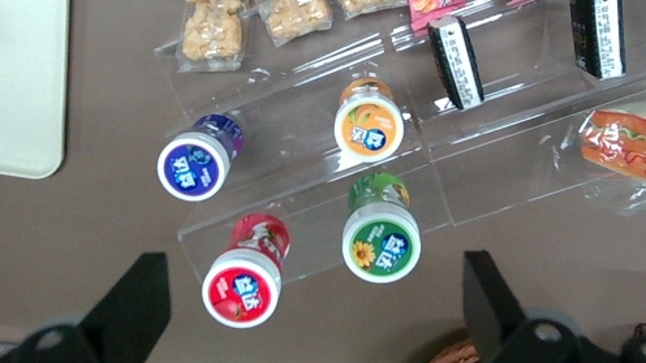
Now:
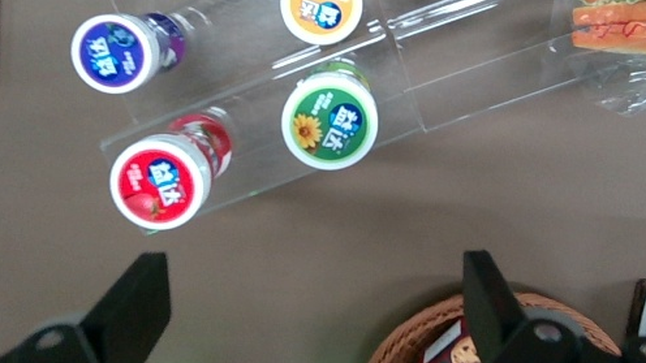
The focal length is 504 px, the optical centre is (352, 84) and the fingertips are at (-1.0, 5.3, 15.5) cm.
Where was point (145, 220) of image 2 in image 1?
[229, 321]
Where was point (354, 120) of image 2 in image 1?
[402, 246]
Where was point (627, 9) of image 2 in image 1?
[628, 142]
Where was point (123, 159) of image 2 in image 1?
[212, 273]
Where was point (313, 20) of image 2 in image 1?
[361, 143]
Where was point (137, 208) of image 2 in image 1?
[223, 312]
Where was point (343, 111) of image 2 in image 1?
[392, 239]
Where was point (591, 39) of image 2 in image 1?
[598, 157]
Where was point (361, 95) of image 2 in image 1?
[407, 225]
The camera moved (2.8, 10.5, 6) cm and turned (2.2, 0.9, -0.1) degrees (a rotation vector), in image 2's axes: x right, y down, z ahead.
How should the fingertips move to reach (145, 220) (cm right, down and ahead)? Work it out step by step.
In image 1: (229, 321)
Lens distortion: small
With the camera's turn undone = (229, 321) rotated by (-2.2, -0.9, 0.1) degrees = (218, 346)
Shift in y = 346 - 220 = 126 px
Pixels from centre = 346 - 84 = 262 px
Depth = (focal length · move down - pixels from centre · move ahead) / shift = (504 · 10.5 - 262 · 6) / 126 = (5292 - 1572) / 126 = 3720 / 126 = 29.5 cm
Right of the camera ≈ -12.2 cm
Down from the camera ≈ 8.1 cm
From the fingertips = (right, down, depth) - fingertips = (-12.2, 8.1, 29.5) - (-1.0, 5.3, 15.5) = (-11.2, 2.8, 14.0) cm
Would closing now pinch that exact spot? no
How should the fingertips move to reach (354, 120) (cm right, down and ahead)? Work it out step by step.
In image 1: (402, 246)
Lens distortion: small
With the camera's turn undone = (402, 246) rotated by (-2.2, -0.9, 0.1) degrees = (394, 267)
Shift in y = 267 - 120 = 147 px
Pixels from centre = 267 - 84 = 183 px
Depth = (focal length · move down - pixels from centre · move ahead) / shift = (504 · 10.5 - 183 · 6) / 147 = (5292 - 1098) / 147 = 4194 / 147 = 28.5 cm
Right of the camera = (x - centre x) · depth / focal length = (354 - 352) · 28.5 / 504 = 0.1 cm
Down from the camera = (y - centre y) · depth / focal length = (120 - 84) · 28.5 / 504 = 2.0 cm
From the fingertips = (right, down, depth) - fingertips = (0.1, 2.0, 28.5) - (-1.0, 5.3, 15.5) = (1.1, -3.3, 13.0) cm
Would closing now pinch that exact spot? no
